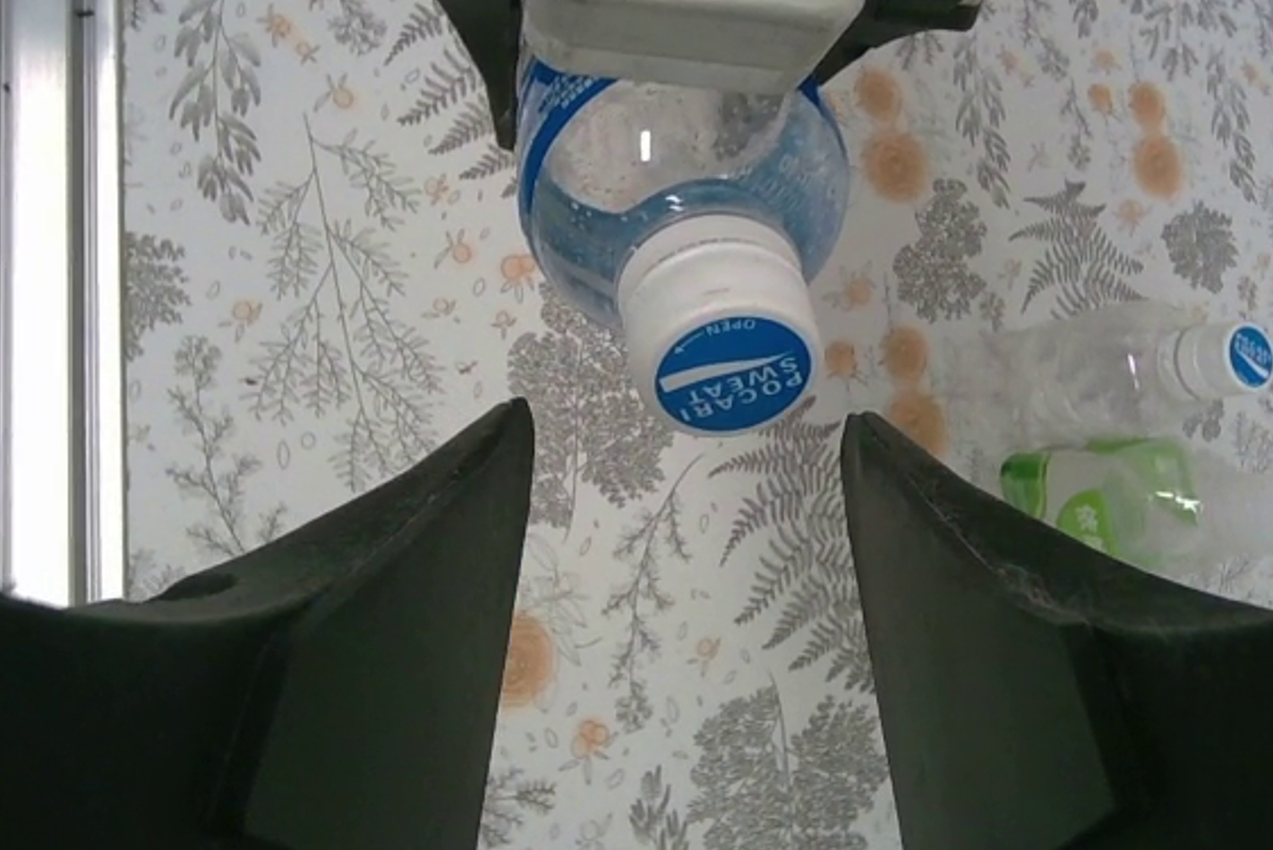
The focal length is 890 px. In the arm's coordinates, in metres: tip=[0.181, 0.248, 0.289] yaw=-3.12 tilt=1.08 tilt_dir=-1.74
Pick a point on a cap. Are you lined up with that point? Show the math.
Cap: pixel (1251, 359)
Where the gripper would land if lowered vertically: (687, 430)
Offset right in the picture ≈ 0.277 m
Offset up in the picture ≈ 0.040 m
Picture right, in the arm's axes = (cos(yaw), sin(yaw)) = (cos(-3.12), sin(-3.12)) = (-1.000, -0.022)
Picture up, in the arm's axes = (-sin(yaw), cos(yaw)) = (0.022, -1.000)
Move = offset right * picture right + offset up * picture up = 0.277 * (-1.000, -0.022) + 0.040 * (0.022, -1.000) = (-0.276, -0.046) m
Goal = tip + move = (0.181, 0.248) + (-0.276, -0.046) = (-0.095, 0.202) m
Distance to move = sqrt((-0.276)^2 + (-0.046)^2) = 0.280 m
Lined up (within 0.02 m)? 0.280 >= 0.02, so no
